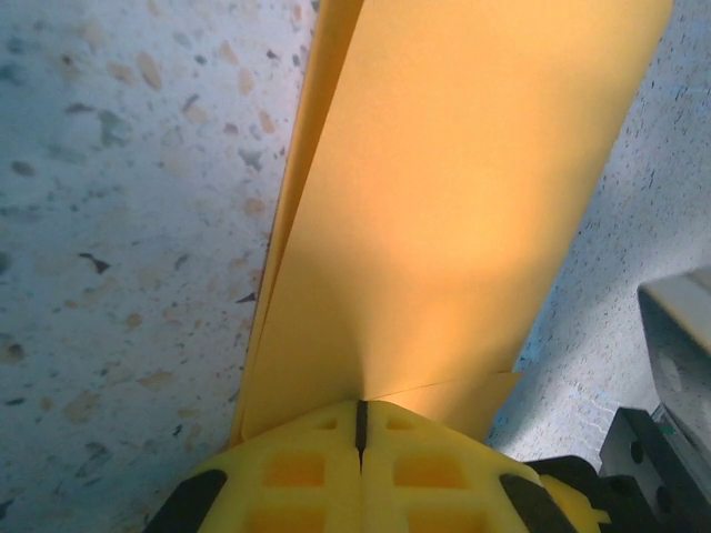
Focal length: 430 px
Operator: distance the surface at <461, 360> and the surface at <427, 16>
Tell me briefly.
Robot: The real-world distance between the surface at <461, 360> and the surface at <427, 16> is approximately 8.5 centimeters.
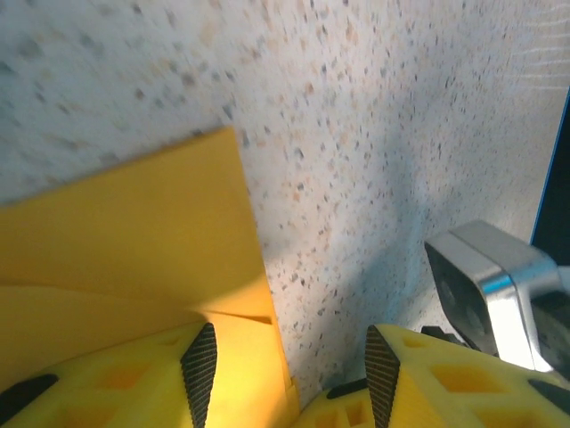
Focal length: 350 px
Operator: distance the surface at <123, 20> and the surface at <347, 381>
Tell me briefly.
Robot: The real-world distance between the surface at <123, 20> and the surface at <347, 381> is approximately 16.9 centimeters.
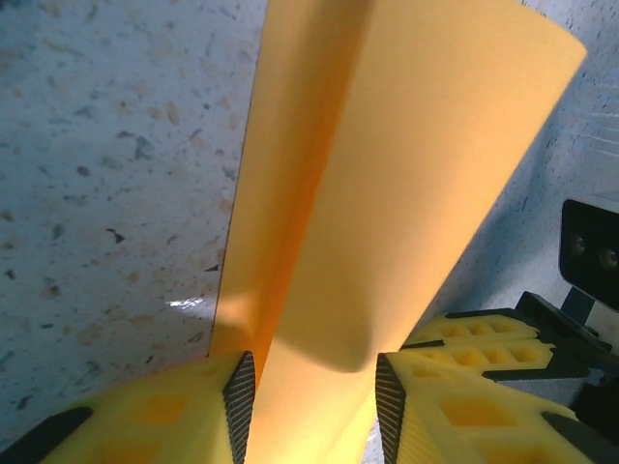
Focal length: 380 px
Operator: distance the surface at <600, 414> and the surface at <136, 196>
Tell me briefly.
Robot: The real-world distance between the surface at <600, 414> and the surface at <136, 196> is approximately 18.4 centimeters.
